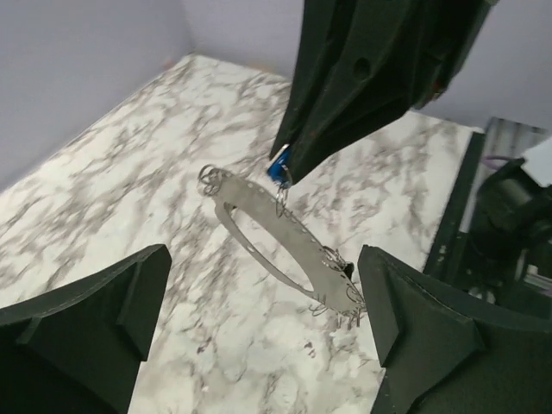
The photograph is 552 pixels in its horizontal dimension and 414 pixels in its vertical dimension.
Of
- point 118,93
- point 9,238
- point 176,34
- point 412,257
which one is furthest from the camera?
point 176,34

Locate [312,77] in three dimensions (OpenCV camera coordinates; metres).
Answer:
(0.016, -0.063, 0.158)

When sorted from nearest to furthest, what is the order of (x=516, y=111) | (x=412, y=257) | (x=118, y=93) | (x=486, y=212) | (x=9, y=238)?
(x=486, y=212) < (x=412, y=257) < (x=9, y=238) < (x=516, y=111) < (x=118, y=93)

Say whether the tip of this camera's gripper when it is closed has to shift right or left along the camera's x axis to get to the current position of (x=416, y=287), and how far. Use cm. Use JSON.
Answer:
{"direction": "right", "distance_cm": 4.6}

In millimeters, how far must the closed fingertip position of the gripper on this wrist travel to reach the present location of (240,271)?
349

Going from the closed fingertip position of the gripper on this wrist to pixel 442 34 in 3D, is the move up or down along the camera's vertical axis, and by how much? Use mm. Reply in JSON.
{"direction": "up", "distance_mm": 95}

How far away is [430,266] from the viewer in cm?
48.0

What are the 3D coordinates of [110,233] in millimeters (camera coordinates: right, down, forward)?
(-271, 36, 542)

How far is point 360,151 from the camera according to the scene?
0.63 meters

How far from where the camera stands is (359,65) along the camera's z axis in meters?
0.14

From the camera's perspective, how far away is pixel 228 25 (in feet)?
2.64

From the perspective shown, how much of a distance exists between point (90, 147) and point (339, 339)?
60.0 centimetres

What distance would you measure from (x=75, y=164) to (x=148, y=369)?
438mm

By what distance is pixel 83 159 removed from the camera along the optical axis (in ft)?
2.15

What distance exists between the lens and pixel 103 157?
65.6cm

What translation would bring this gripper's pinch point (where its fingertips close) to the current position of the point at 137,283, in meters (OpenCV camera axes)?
(-0.042, 0.006, -0.032)

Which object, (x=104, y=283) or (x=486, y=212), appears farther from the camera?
(x=486, y=212)

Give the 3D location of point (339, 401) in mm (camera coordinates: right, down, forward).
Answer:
(69, 216, 381)

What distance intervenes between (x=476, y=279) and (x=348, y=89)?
1.366ft

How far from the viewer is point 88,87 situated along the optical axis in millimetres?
694

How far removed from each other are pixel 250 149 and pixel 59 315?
585mm

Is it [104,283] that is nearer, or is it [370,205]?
[104,283]

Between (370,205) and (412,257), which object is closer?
(412,257)

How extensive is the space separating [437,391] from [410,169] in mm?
559

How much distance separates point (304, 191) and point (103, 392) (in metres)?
0.49

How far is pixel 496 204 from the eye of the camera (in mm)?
392

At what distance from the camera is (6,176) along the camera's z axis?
623 mm
